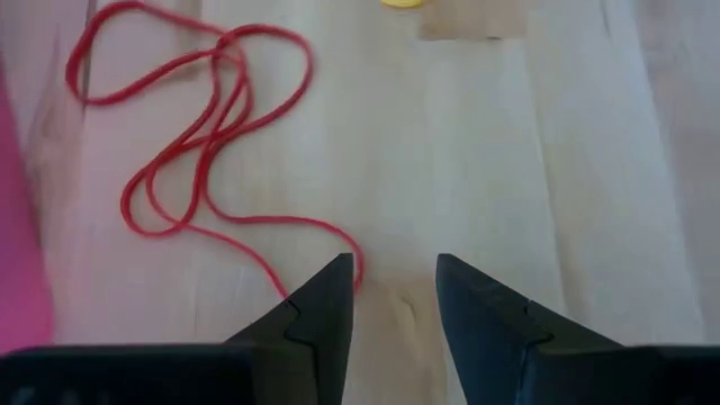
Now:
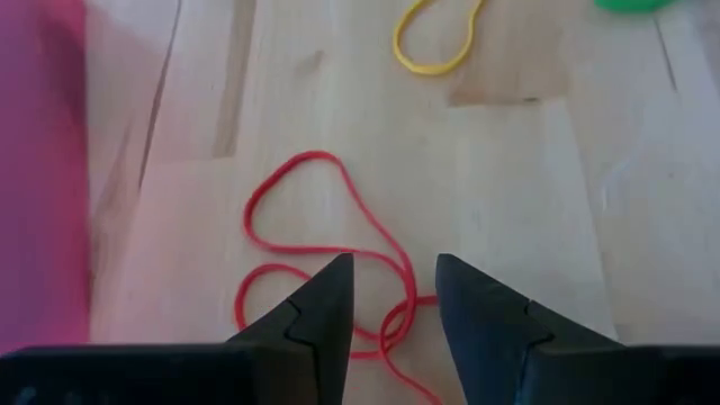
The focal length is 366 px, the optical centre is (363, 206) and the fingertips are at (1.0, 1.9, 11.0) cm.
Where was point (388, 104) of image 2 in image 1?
[363, 33]
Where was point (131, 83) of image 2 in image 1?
out of view
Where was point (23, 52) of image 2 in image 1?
out of view
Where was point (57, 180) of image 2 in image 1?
out of view
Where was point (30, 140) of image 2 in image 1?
out of view
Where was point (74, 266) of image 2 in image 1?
[16, 198]
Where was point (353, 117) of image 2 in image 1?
[328, 45]
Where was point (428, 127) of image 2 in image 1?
[400, 62]
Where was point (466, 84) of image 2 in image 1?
[437, 15]
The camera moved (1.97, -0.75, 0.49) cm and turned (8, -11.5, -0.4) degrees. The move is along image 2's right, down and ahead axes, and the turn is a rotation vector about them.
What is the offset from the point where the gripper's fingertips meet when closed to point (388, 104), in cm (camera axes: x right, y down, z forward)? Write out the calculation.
Match in image 1: (363, 33)
Lens distortion: small
Corrected for the turn = (363, 33) rotated by (-8, 11.5, 0.4) degrees = (437, 90)
Disparity in x = 437 - 388 = 49 px
Pixels from centre = 437 - 363 = 74 px
Depth = (focal length × move right - pixels from centre × move ahead) / disparity = (366 × 1.97 - 74 × 0.49) / 49 = (721.02 - 36.26) / 49 = 684.76 / 49 = 14.0 cm
Right of the camera = (x - centre x) × depth / focal length = (388 - 363) × 14.0 / 366 = 1.0 cm
Down from the camera = (y - centre y) × depth / focal length = (104 - 206) × 14.0 / 366 = -3.9 cm
From the fingertips = (right, down, depth) - fingertips = (1.0, -3.9, 14.0) - (1.0, 1.9, 11.0) = (0.0, -5.8, 3.0) cm
Between the fingers? no
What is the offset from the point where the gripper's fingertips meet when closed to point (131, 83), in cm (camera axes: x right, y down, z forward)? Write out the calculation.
Match in image 1: out of view, so can't triangulate
Estimated depth ≈ 18.1 cm
Right of the camera = (x - centre x) × depth / focal length = (131 - 363) × 18.1 / 366 = -11.5 cm
Down from the camera = (y - centre y) × depth / focal length = (83 - 206) × 18.1 / 366 = -6.1 cm
From the fingertips = (right, down, depth) - fingertips = (-11.5, -6.1, 18.1) - (1.0, 1.9, 11.0) = (-12.5, -8.0, 7.1) cm
Between the fingers? no
